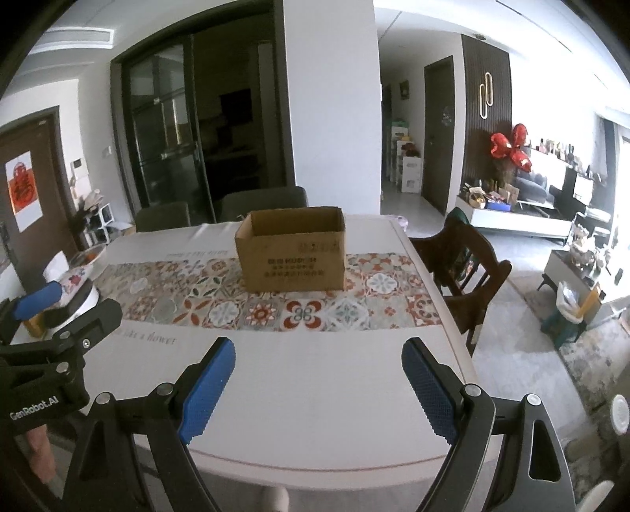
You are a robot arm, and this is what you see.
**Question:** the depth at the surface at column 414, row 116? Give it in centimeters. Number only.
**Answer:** 312.8

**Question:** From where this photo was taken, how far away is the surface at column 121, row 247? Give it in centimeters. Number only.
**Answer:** 86.6

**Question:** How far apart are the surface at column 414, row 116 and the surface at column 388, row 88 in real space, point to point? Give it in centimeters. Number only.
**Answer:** 133.6

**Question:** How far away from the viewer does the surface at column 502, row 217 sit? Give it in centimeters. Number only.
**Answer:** 195.3

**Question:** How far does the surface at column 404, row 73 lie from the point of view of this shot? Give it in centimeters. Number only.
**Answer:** 298.8

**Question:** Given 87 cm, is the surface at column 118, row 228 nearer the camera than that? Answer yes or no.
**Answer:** No

